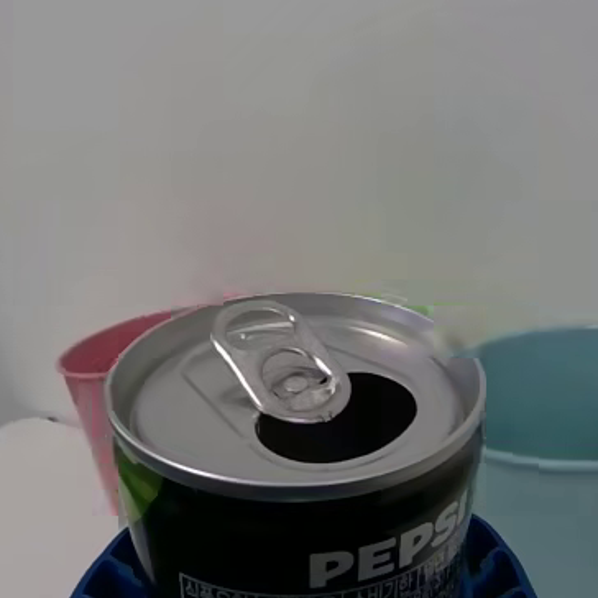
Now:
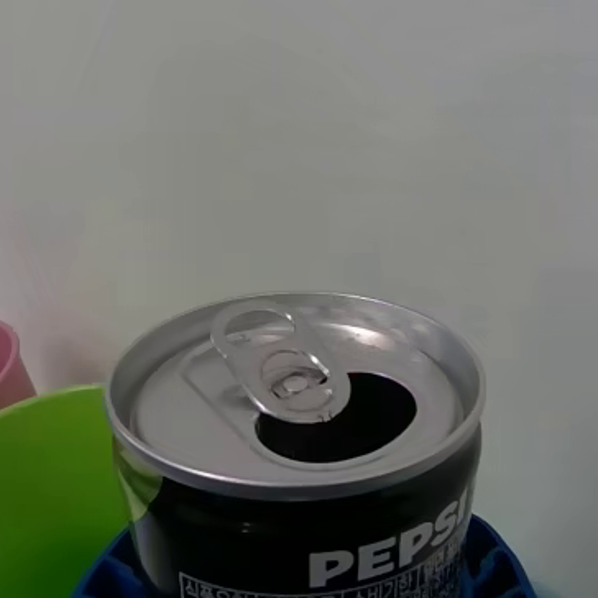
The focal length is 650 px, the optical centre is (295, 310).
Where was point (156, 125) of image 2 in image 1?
[352, 143]
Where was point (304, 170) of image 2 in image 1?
[451, 153]
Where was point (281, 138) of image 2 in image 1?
[437, 137]
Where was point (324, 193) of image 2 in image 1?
[464, 165]
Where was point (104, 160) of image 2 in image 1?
[307, 174]
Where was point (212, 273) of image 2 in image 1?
[383, 235]
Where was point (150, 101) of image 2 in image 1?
[349, 128]
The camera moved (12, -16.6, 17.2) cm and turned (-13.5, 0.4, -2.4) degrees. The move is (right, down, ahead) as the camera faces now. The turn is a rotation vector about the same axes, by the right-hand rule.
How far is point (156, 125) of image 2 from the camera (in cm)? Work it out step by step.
In image 1: (352, 143)
Lens distortion: small
Corrected for the turn = (352, 143) rotated by (13.5, -0.4, 2.4) degrees = (364, -31)
Shift in x = 364 − 156 = 208 px
Pixels from centre = 364 − 295 = 69 px
Depth = (focal length × move right − pixels from centre × move ahead) / shift = (650 × 12 − 69 × 17.2) / 208 = (7800 − 1186.8) / 208 = 6613.2 / 208 = 31.8 cm
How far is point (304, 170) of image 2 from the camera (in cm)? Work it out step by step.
In image 1: (451, 153)
Lens distortion: small
Corrected for the turn = (451, 153) rotated by (13.5, -0.4, 2.4) degrees = (470, -14)
Shift in y = -14 − 170 = -184 px
Pixels from centre = -14 − 310 = -324 px
Depth = (focal length × move down − pixels from centre × move ahead) / shift = (650 × (-16.6) − (-324) × 17.2) / (-184) = (-10790 − (-5572.8)) / (-184) = -5217.2 / (-184) = 28.4 cm
